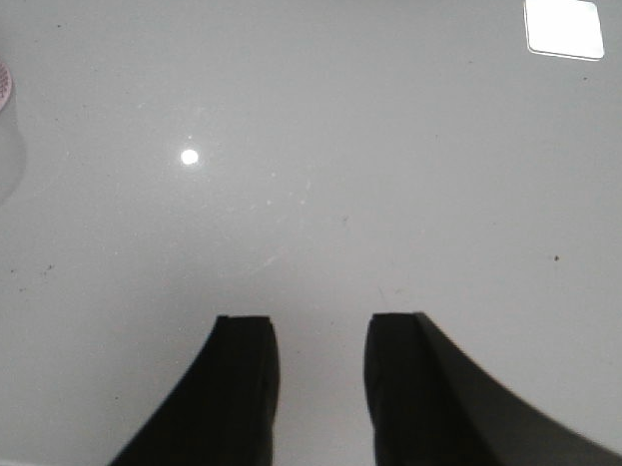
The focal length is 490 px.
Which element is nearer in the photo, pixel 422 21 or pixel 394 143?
pixel 394 143

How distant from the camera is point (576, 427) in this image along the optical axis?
30.6 centimetres

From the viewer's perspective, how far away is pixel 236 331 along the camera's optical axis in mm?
99

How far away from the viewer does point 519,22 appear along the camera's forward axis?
0.439 meters

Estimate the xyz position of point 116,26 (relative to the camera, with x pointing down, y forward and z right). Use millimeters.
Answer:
(-175, 414, -164)

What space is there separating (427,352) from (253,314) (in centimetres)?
24.0

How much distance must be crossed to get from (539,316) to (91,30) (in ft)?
1.353

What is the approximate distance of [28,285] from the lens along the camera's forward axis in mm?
323

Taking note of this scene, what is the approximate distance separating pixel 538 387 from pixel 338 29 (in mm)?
319

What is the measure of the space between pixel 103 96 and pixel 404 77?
243mm

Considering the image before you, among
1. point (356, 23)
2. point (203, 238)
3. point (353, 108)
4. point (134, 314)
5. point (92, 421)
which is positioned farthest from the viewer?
point (356, 23)

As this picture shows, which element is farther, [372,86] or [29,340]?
[372,86]

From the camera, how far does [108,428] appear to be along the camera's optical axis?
0.961 ft

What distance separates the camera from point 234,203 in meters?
0.354

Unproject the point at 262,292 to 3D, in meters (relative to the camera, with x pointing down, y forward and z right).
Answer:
(0.040, 0.329, -0.033)

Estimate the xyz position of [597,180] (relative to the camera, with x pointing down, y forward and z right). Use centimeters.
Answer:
(-4.0, 37.7, 21.8)

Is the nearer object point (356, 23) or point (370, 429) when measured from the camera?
point (370, 429)

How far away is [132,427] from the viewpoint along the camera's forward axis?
294mm

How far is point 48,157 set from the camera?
0.361m

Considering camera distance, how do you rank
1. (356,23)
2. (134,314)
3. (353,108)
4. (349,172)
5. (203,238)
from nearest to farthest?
(134,314), (203,238), (349,172), (353,108), (356,23)

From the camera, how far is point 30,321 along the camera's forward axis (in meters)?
0.314

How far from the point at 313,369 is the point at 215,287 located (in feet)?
0.275

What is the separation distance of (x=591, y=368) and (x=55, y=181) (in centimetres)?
38.5
